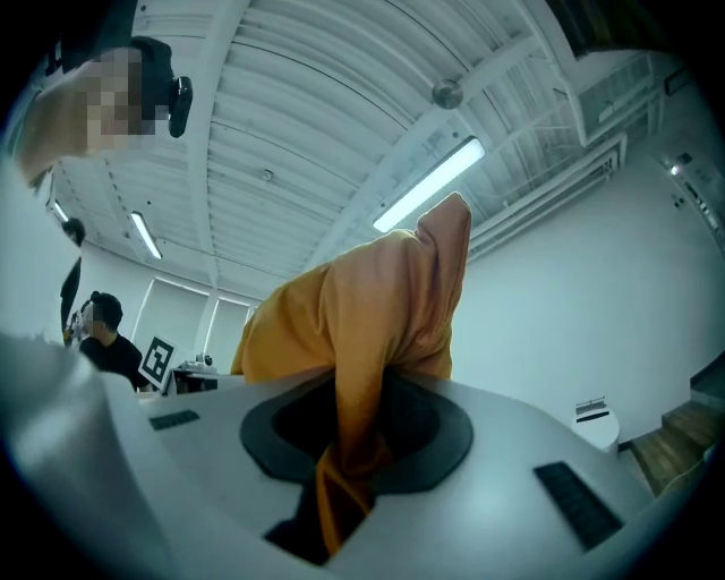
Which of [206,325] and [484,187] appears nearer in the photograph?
[484,187]

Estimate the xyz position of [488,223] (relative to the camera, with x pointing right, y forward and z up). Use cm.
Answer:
(138.2, 155.5, 65.6)

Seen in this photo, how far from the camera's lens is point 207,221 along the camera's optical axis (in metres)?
1.811

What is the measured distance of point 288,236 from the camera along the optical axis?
2.256 meters

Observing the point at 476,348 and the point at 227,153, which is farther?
the point at 476,348

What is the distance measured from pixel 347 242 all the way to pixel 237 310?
325.8 centimetres

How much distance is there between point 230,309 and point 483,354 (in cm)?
485.7

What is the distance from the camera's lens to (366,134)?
3.847 feet

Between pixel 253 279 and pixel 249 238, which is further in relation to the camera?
pixel 253 279

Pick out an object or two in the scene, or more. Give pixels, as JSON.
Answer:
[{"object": "pillow", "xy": [373, 305]}]

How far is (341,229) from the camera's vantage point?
191.3cm

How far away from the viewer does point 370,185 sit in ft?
4.836

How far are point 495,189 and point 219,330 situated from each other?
17.845 ft

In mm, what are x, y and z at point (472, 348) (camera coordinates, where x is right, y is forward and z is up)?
(1309, 1737, -758)

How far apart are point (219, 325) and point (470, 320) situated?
15.769 feet

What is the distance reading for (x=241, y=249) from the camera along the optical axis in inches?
97.28

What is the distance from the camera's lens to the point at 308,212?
1917 mm

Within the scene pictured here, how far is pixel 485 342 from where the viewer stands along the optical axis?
1.636 metres
